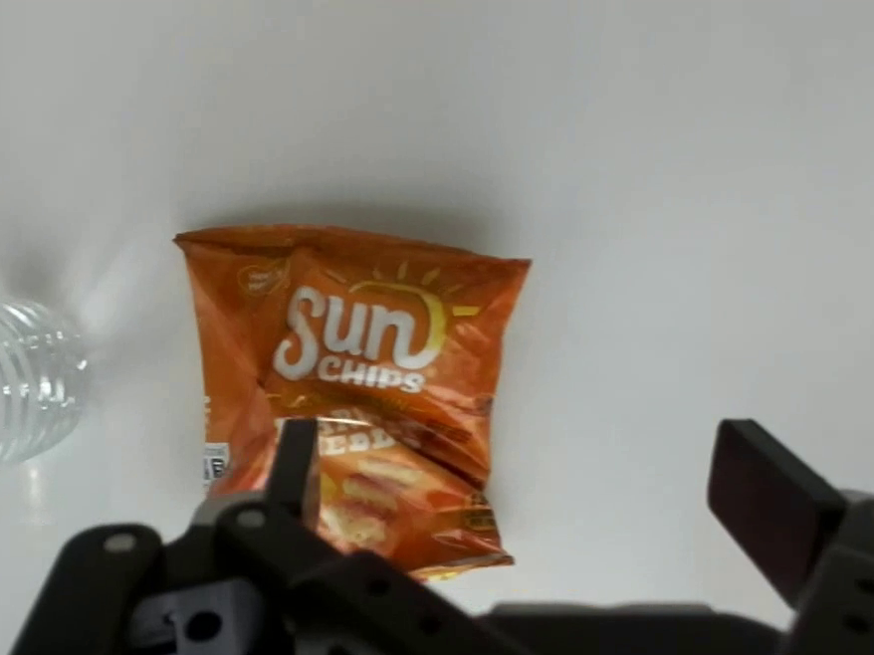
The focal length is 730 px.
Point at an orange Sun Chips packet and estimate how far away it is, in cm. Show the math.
Location: (357, 394)
Edges: (204, 393), (491, 410)
Size in pixels = sqrt((491 - 204)^2 + (410 - 393)^2) = 288 px
Real size ≈ 11.0 cm
Depth = focal length * real size / size in pixels = 730 * 11.0 / 288 = 27.9 cm
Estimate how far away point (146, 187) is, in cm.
29.5
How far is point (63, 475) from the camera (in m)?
0.314
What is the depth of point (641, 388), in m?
0.292
